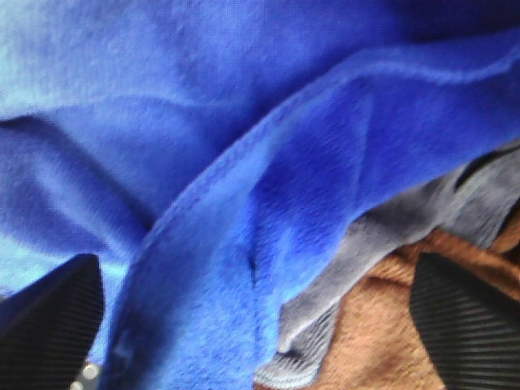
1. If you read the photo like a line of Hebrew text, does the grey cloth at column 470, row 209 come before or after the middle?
before
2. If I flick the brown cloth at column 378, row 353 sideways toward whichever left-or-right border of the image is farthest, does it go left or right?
left
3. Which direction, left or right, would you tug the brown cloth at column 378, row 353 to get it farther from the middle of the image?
right
